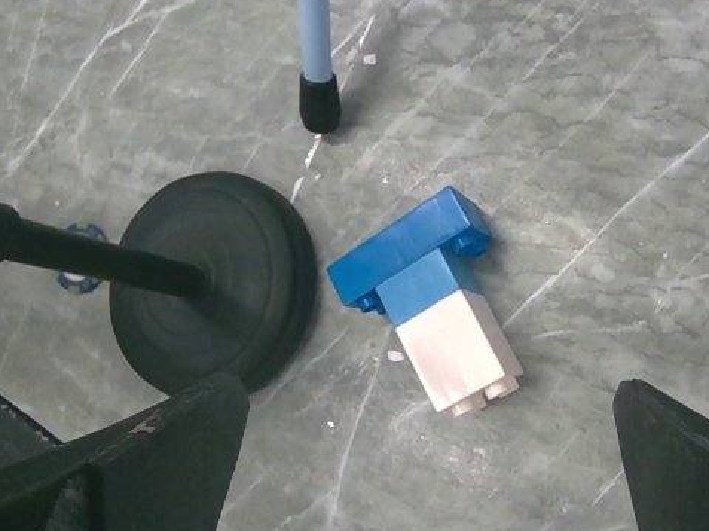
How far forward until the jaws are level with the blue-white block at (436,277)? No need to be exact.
0.09 m
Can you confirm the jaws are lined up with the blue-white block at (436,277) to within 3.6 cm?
No
